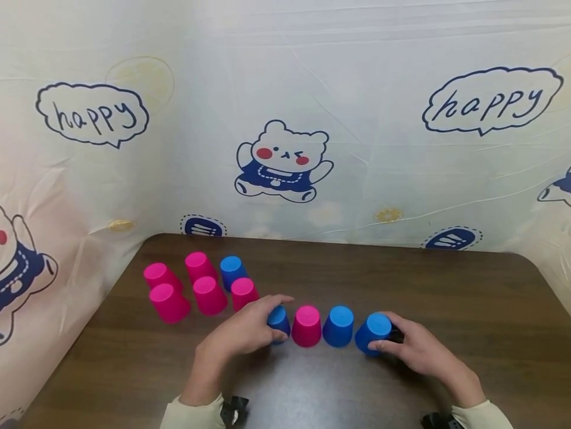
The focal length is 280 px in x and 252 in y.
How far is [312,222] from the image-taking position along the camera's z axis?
26.87 inches

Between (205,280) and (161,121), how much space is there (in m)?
0.333

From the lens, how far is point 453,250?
714 millimetres

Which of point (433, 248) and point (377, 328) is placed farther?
point (433, 248)

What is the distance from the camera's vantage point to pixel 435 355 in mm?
412

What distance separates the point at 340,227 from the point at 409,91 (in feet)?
1.219

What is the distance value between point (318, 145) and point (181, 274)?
0.447 meters

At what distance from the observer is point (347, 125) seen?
1.501 ft

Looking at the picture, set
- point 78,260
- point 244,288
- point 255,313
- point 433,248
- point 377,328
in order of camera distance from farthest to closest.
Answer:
point 433,248 → point 78,260 → point 244,288 → point 377,328 → point 255,313

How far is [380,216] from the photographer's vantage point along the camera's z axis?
2.072ft

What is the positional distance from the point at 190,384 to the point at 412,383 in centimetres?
37.7

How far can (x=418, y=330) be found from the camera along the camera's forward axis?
0.449 metres

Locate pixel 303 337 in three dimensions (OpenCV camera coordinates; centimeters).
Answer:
(3.5, 26.3, 54.1)

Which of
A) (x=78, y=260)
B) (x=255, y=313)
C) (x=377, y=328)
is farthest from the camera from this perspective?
(x=78, y=260)

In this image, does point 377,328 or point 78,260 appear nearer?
point 377,328

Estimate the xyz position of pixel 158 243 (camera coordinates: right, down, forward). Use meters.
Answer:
(-0.340, 0.087, 0.777)

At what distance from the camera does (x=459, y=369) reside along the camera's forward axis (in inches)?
15.55

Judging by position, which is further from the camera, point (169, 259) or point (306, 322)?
point (169, 259)

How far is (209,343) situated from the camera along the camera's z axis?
39.8cm

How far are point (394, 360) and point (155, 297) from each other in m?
0.466

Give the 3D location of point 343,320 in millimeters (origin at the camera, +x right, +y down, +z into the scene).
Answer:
(103, 208, 490)

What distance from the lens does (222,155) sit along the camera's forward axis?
552 millimetres

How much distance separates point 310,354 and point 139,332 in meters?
0.343
